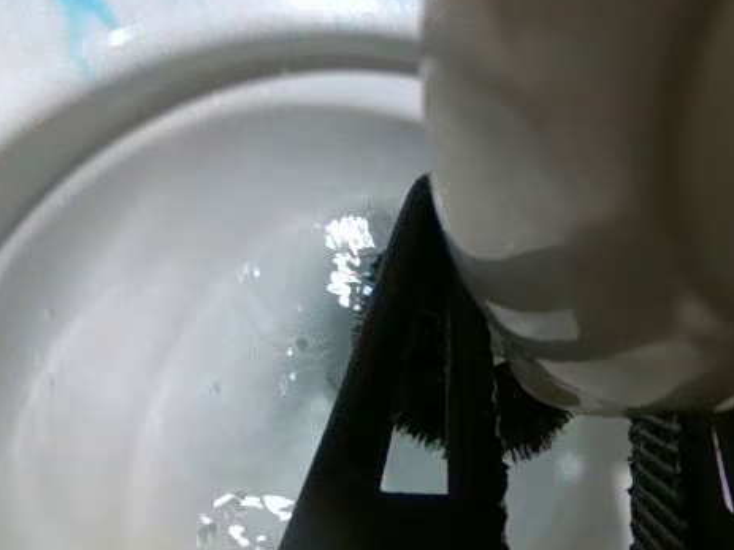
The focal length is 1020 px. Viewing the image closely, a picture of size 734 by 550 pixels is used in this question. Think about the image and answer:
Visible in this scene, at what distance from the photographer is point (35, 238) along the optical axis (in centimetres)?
33.4

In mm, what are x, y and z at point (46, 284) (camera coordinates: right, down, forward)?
(-107, 3, 354)

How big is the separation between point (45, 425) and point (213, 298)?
77mm

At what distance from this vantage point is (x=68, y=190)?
12.72 inches

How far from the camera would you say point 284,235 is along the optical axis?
400 mm

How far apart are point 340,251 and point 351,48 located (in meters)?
0.145

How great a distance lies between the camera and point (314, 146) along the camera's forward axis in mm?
347

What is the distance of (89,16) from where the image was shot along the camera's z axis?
271 mm

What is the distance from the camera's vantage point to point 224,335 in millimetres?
418

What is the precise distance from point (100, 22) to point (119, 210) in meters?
0.089

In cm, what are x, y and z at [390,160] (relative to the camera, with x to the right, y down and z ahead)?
(0.9, -3.9, 35.0)

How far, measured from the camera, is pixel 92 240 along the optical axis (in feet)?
1.160

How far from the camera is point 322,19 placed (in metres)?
0.269

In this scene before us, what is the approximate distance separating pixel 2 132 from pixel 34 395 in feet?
0.456

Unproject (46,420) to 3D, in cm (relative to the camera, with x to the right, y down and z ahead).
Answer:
(-11.8, 5.4, 39.4)

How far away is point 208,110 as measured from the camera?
0.313 m
